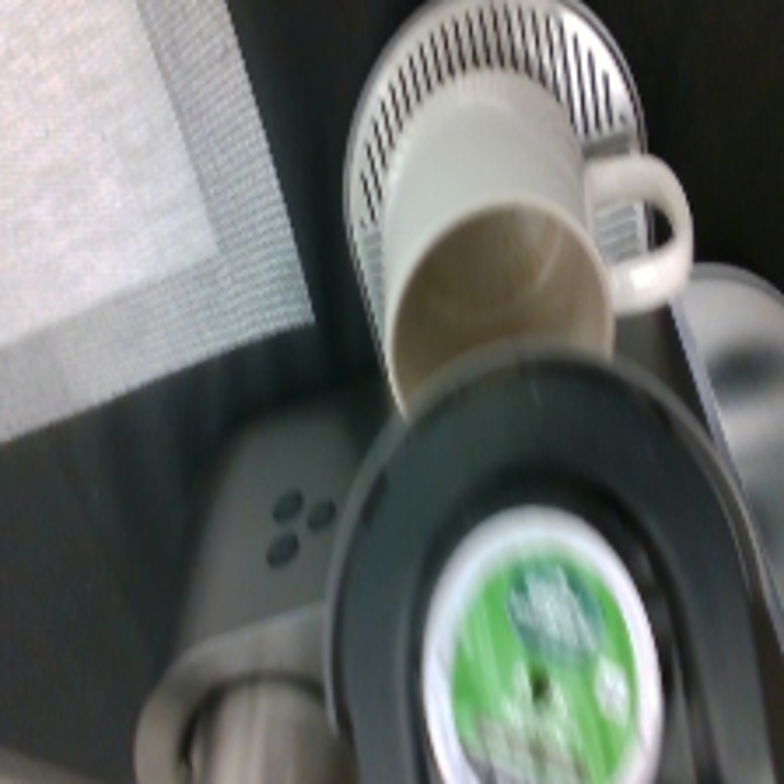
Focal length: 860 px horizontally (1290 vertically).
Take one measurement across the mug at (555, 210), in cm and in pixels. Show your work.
Real span: about 13.2 cm
Edges: (382, 258), (676, 178)
Span in pixels = sqrt((676 - 382)^2 + (258 - 178)^2) = 305 px
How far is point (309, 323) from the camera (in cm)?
48.4
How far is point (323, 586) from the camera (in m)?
0.39
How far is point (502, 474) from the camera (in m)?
0.20
